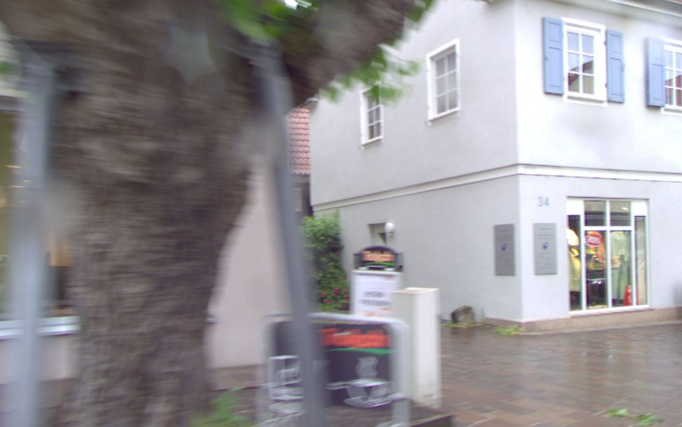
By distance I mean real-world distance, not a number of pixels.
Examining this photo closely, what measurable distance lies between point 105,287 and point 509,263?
8965 millimetres

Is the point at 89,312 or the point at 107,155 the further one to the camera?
the point at 89,312

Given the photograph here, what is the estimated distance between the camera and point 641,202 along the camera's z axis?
1230 cm

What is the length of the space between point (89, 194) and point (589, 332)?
34.1ft

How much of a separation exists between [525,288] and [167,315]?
28.4 ft

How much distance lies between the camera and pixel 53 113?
267 centimetres

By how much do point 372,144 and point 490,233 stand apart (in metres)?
4.94

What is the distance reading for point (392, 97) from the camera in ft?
11.7

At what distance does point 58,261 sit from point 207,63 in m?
0.98

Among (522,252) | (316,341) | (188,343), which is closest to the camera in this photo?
(188,343)

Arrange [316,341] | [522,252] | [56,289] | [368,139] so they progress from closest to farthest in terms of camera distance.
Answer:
[56,289] < [316,341] < [522,252] < [368,139]

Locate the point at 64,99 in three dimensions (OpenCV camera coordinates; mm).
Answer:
(-1191, -467, 2628)

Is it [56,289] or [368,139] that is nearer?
[56,289]

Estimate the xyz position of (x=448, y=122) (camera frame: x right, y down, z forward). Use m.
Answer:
(2.23, -1.80, 12.73)

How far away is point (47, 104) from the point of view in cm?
267

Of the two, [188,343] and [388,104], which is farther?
[188,343]

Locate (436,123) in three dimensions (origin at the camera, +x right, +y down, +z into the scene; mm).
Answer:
(2047, -1849, 13116)

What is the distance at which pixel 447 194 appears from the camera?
42.2 feet

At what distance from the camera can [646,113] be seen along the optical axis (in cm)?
1229

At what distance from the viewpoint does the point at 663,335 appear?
10.1 meters

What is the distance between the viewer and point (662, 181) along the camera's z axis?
12.5m

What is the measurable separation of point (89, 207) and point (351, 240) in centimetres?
1386

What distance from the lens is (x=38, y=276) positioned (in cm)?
237
